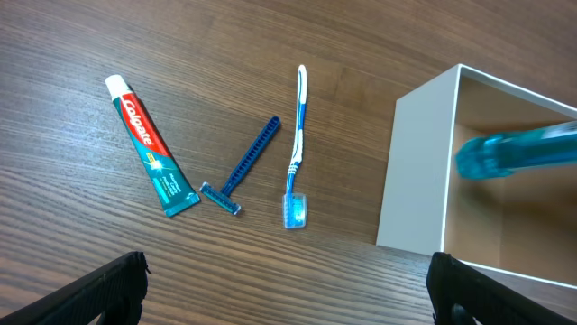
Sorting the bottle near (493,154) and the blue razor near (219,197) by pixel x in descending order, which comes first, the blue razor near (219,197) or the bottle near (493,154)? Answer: The bottle
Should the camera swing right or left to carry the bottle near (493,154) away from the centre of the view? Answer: Left
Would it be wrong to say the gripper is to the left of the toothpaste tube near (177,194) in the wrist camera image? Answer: Yes
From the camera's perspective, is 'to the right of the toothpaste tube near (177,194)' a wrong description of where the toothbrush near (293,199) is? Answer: No
